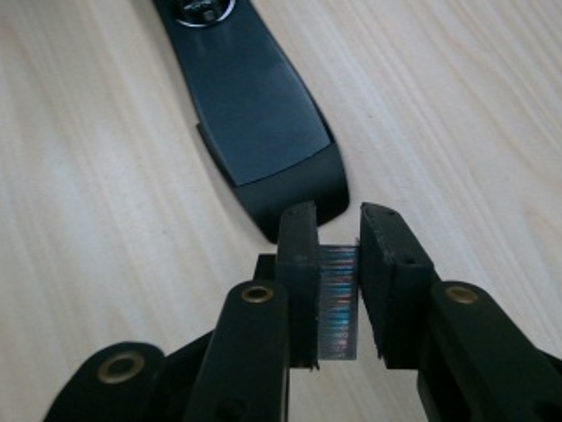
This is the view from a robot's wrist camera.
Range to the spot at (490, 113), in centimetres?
17.3cm
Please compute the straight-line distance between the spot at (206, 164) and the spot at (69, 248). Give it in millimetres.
66mm
